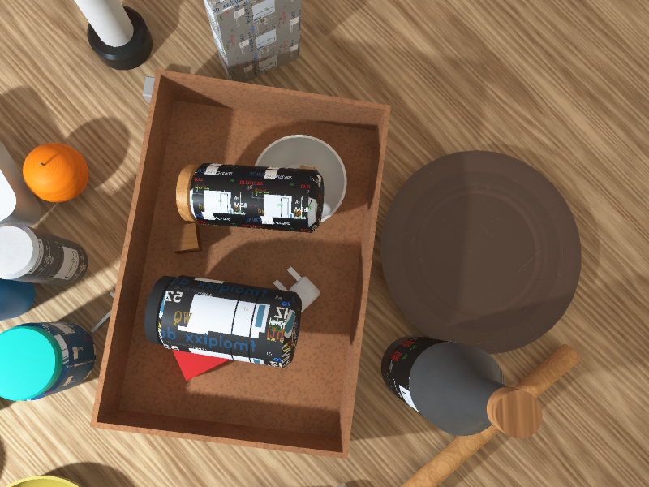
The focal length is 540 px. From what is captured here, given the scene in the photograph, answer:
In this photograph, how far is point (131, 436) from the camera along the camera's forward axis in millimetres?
615

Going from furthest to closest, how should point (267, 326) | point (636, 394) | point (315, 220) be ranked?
point (636, 394) → point (315, 220) → point (267, 326)

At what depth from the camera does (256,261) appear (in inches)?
25.44

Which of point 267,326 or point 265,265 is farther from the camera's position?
point 265,265

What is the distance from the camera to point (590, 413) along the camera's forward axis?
65.2 cm

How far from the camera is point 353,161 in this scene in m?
0.67

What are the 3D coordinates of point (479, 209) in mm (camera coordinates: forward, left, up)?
(671, -190, 43)

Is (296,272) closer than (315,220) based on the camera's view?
No

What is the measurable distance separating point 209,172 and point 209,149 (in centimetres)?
10.4

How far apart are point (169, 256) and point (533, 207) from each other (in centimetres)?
44.5

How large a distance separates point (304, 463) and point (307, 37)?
51.6cm

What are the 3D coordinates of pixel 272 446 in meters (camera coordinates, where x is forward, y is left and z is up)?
(0.552, 0.052, -0.205)

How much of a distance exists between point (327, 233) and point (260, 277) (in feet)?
0.31

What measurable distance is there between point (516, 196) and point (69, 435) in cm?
59.3

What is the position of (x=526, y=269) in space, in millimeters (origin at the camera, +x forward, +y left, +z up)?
(666, -246, -31)

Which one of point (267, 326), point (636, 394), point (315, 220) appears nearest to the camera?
point (267, 326)

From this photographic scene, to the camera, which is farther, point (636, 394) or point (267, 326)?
point (636, 394)

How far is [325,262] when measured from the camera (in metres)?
0.65

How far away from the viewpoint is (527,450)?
0.64 m

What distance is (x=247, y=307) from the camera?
0.54 metres

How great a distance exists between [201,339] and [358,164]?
0.28m

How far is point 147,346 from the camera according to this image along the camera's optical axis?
626 millimetres

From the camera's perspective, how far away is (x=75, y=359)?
1.836ft
